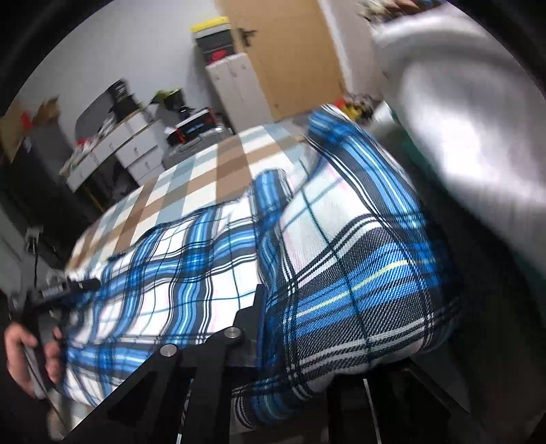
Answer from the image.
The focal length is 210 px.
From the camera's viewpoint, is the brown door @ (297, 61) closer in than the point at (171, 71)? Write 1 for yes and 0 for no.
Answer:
0
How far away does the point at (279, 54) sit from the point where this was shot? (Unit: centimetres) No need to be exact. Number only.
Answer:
129
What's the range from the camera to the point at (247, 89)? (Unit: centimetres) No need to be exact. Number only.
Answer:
107
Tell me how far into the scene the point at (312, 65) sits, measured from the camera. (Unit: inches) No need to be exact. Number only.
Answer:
56
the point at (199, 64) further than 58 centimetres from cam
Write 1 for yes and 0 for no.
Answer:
1
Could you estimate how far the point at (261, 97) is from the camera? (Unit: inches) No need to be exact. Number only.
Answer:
44
